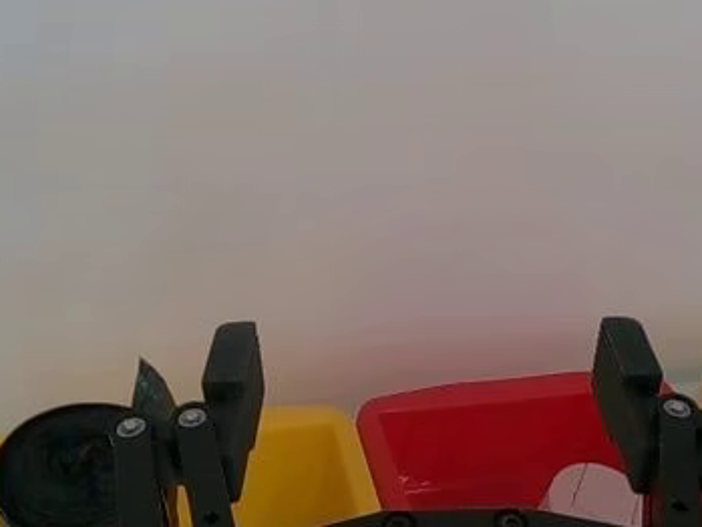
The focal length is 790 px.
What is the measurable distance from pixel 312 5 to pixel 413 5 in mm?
43

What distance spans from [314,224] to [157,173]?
0.256 feet

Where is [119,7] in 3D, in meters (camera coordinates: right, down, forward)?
(-0.092, -0.102, 0.325)

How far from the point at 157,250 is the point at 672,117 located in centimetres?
27.1

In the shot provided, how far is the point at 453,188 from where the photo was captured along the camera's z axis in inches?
15.65

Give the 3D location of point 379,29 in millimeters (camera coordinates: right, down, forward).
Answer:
(13, -101, 343)

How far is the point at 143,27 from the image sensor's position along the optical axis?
33.0cm

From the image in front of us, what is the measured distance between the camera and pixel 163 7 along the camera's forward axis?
0.327m

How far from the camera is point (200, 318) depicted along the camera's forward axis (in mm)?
425

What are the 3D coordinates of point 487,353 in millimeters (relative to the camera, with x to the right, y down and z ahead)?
(83, 54, 474)

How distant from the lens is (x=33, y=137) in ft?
1.150

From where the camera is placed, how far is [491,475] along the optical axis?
1.505 feet

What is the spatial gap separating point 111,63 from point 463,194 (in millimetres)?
175

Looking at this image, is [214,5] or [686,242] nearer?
[214,5]

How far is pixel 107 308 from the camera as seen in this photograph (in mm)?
412

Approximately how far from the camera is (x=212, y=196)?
0.378 m

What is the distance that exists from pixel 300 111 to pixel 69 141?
0.100 metres

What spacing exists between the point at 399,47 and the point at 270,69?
57 millimetres

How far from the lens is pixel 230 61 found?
0.342 metres

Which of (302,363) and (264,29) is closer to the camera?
(264,29)
